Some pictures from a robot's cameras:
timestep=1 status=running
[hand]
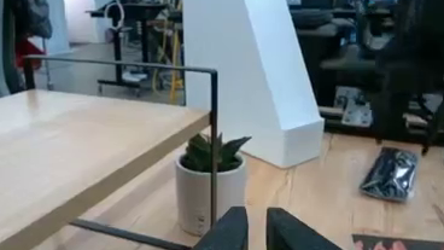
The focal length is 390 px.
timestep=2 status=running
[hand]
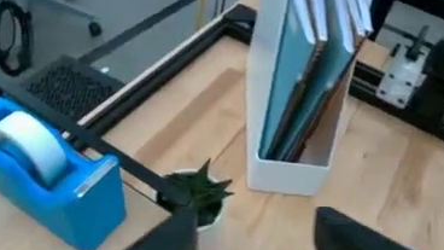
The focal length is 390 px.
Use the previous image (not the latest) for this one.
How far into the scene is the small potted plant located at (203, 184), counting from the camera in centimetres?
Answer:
Approximately 39.2 centimetres.
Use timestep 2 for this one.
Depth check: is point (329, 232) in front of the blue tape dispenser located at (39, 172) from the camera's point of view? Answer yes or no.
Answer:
Yes.
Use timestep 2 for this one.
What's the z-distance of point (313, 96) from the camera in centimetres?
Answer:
Approximately 39.2 centimetres.
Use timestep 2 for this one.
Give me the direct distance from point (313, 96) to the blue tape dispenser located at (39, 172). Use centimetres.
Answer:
Approximately 25.9 centimetres.
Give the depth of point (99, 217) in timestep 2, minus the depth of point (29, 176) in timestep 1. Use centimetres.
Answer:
3.9 centimetres.
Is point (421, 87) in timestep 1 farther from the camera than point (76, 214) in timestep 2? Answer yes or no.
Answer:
Yes.
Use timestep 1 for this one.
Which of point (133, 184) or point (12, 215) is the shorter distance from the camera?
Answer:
Point (12, 215).
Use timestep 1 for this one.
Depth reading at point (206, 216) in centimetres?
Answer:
Approximately 40.3 centimetres.
